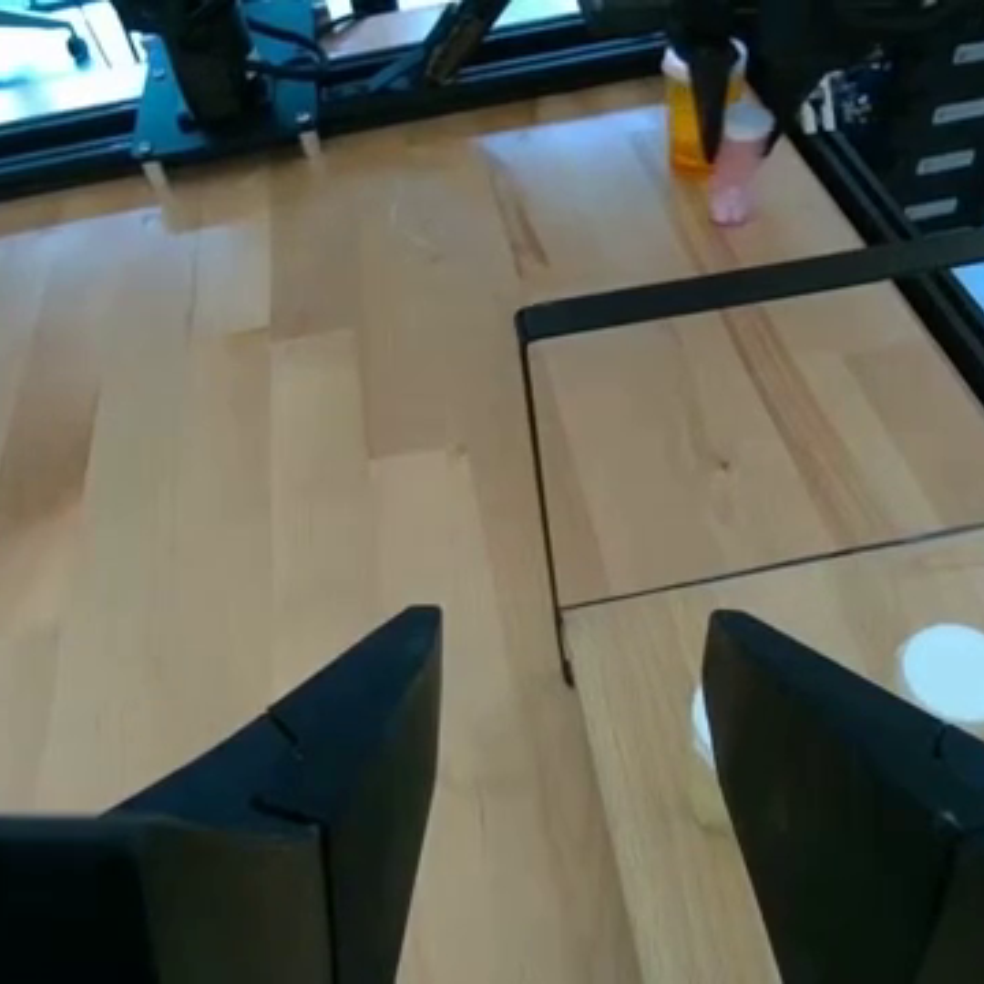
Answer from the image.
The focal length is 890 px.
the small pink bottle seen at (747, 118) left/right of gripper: right
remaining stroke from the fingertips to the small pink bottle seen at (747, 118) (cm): 40
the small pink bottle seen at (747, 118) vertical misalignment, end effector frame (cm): up: 9
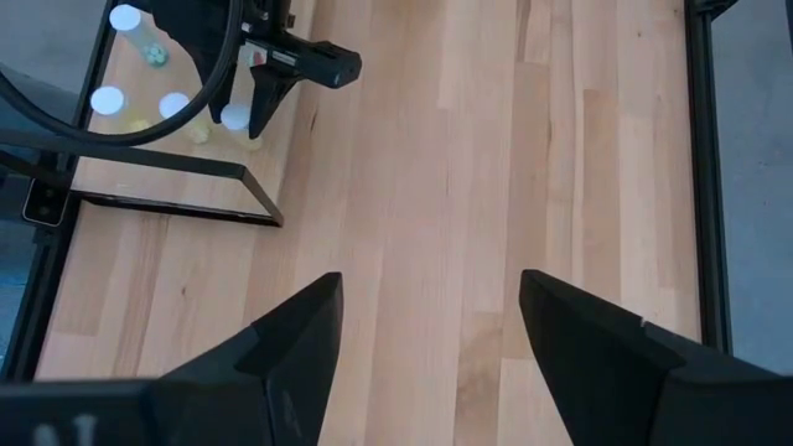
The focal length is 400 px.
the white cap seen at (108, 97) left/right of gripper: left
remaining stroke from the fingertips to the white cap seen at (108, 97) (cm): 27
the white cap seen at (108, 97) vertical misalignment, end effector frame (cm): up: 4
